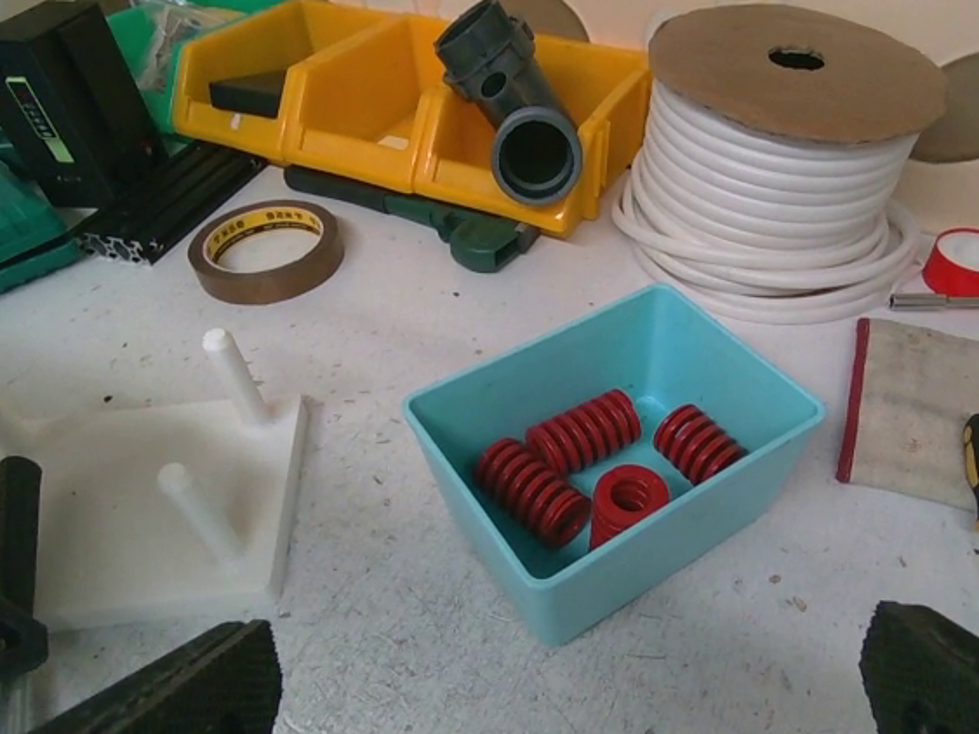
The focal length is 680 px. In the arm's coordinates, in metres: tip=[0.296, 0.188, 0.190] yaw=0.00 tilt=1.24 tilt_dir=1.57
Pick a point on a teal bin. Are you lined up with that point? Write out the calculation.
Teal bin: at (654, 346)
Spot straight below the gripper: below the picture
Offset right in the picture ≈ 0.048 m
Offset up in the picture ≈ 0.228 m
Picture right, in the arm's axes = (cos(yaw), sin(yaw)) = (cos(0.00), sin(0.00)) = (1.000, 0.000)
Picture up, in the arm's axes = (-sin(yaw), cos(yaw)) = (0.000, 1.000)
Move = offset right * picture right + offset up * picture up = 0.048 * (1.000, 0.000) + 0.228 * (0.000, 1.000) = (0.048, 0.228) m
Target = tip + move = (0.296, 0.188) + (0.048, 0.228) = (0.344, 0.416) m
Length of the move = sqrt(0.048^2 + 0.228^2) = 0.233 m
Lined up (within 0.02 m)? 0.233 >= 0.02, so no
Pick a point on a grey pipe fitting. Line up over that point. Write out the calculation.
Grey pipe fitting: at (484, 49)
Spot straight below the gripper: below the picture
Offset right in the picture ≈ -0.051 m
Offset up in the picture ≈ 0.418 m
Picture right, in the arm's axes = (cos(yaw), sin(yaw)) = (cos(0.00), sin(0.00)) = (1.000, 0.000)
Picture up, in the arm's axes = (-sin(yaw), cos(yaw)) = (0.000, 1.000)
Move = offset right * picture right + offset up * picture up = -0.051 * (1.000, 0.000) + 0.418 * (0.000, 1.000) = (-0.051, 0.418) m
Target = tip + move = (0.296, 0.188) + (-0.051, 0.418) = (0.245, 0.606) m
Length of the move = sqrt((-0.051)^2 + 0.418^2) = 0.421 m
Lined up before moving (within 0.02 m)? 0.421 >= 0.02, so no
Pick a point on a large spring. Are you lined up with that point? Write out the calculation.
Large spring: at (512, 475)
Spot straight below the gripper: below the picture
Offset right in the picture ≈ -0.022 m
Offset up in the picture ≈ 0.148 m
Picture right, in the arm's axes = (cos(yaw), sin(yaw)) = (cos(0.00), sin(0.00)) = (1.000, 0.000)
Picture up, in the arm's axes = (-sin(yaw), cos(yaw)) = (0.000, 1.000)
Move = offset right * picture right + offset up * picture up = -0.022 * (1.000, 0.000) + 0.148 * (0.000, 1.000) = (-0.022, 0.148) m
Target = tip + move = (0.296, 0.188) + (-0.022, 0.148) = (0.274, 0.336) m
Length of the move = sqrt((-0.022)^2 + 0.148^2) = 0.150 m
Lined up (within 0.02 m)? 0.150 >= 0.02, so no
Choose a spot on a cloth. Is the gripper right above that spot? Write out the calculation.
Cloth: at (917, 381)
Spot straight below the gripper: below the picture
Offset right in the picture ≈ 0.192 m
Offset up in the picture ≈ 0.225 m
Picture right, in the arm's axes = (cos(yaw), sin(yaw)) = (cos(0.00), sin(0.00)) = (1.000, 0.000)
Picture up, in the arm's axes = (-sin(yaw), cos(yaw)) = (0.000, 1.000)
Move = offset right * picture right + offset up * picture up = 0.192 * (1.000, 0.000) + 0.225 * (0.000, 1.000) = (0.192, 0.225) m
Target = tip + move = (0.296, 0.188) + (0.192, 0.225) = (0.488, 0.413) m
Length of the move = sqrt(0.192^2 + 0.225^2) = 0.296 m
Lined up (within 0.02 m)? 0.296 >= 0.02, so no
